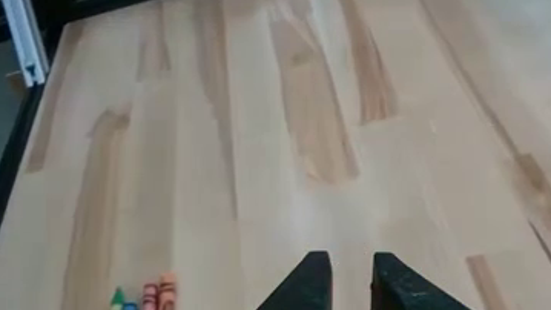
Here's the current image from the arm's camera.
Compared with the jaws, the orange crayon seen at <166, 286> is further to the left in the image.
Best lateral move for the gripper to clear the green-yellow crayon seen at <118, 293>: right.
